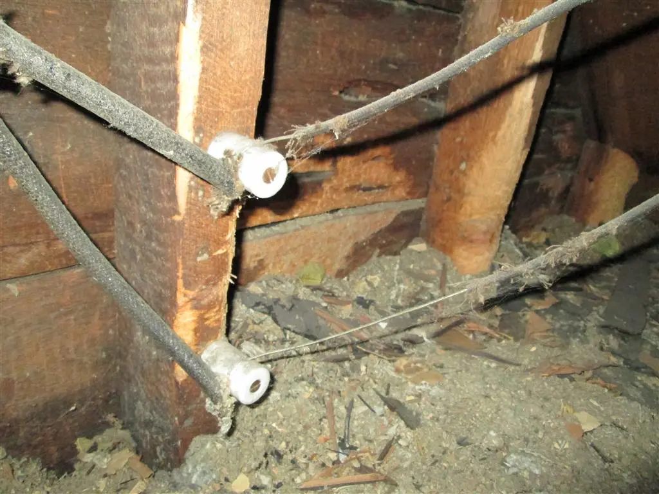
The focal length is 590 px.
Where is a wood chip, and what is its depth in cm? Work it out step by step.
Position in the image: (567, 368)
Opposite edges: (535, 371), (614, 364)
Apparent size = √((614 − 535)² + (371 − 364)²) = 79 px
Physical size ≈ 9.2 cm
Distance from the camera = focal length × physical size ÷ apparent size = 590 × 9.2 ÷ 79 = 68.7 cm
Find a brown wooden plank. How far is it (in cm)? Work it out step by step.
Position in the image: (329, 240)
Opposite edges: (240, 258), (420, 220)
Apparent size = √((420 − 240)² + (258 − 220)²) = 184 px
Physical size ≈ 22.6 cm
Distance from the camera = focal length × physical size ÷ apparent size = 590 × 22.6 ÷ 184 = 72.5 cm
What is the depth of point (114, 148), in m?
0.54
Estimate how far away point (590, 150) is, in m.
1.06
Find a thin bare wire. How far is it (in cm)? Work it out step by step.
Position in the image: (360, 328)
Opposite edges: (251, 359), (466, 291)
Apparent size = √((466 − 251)² + (359 − 291)²) = 225 px
Physical size ≈ 20.2 cm
Distance from the camera = focal length × physical size ÷ apparent size = 590 × 20.2 ÷ 225 = 53.0 cm
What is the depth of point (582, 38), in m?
0.89
